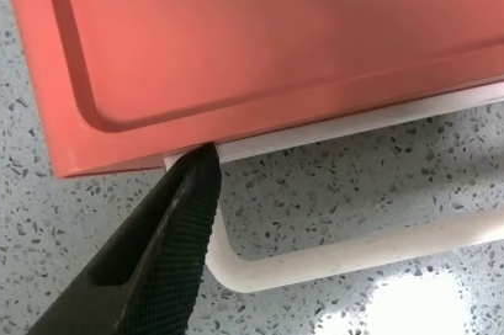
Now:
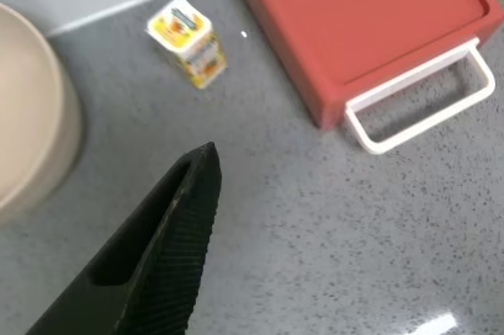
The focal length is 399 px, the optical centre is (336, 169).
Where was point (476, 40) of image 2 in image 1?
out of view
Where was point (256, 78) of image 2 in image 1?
hidden
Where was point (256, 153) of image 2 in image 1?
[30, 173]
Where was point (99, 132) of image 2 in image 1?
out of view
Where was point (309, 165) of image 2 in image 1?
hidden
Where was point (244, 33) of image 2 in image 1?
out of view
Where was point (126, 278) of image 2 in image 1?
on the gripper
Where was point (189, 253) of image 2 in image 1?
on the gripper
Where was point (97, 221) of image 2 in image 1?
out of view
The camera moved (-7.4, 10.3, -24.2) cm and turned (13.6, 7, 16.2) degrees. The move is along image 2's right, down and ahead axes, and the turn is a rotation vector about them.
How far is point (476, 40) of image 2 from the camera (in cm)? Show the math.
In image 1: out of view, so can't triangulate
Estimated depth: about 38.2 cm
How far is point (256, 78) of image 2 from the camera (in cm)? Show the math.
In image 1: hidden, so can't triangulate
Estimated depth: about 41.7 cm
